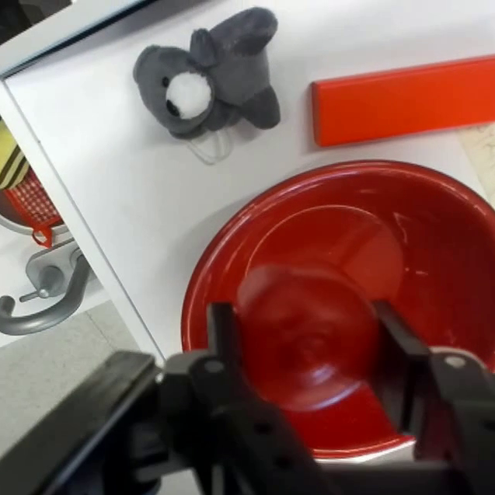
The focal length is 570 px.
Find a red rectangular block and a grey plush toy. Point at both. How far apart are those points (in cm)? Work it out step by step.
Red rectangular block: pixel (454, 94), depth ≈ 25.8 cm
Grey plush toy: pixel (206, 88), depth ≈ 22.9 cm
Gap in the image plane ≈ 11.3 cm
Depth gap = 25.8 - 22.9 = 2.9 cm
Straight-line distance = √(gap in the image plane² + depth gap²) = √(11.3² + 2.9²) = 11.7 cm
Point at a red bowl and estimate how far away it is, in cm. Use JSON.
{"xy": [381, 222], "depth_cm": 29.5}
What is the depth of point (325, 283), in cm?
15.1
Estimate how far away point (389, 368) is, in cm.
14.8
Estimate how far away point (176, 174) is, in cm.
28.3
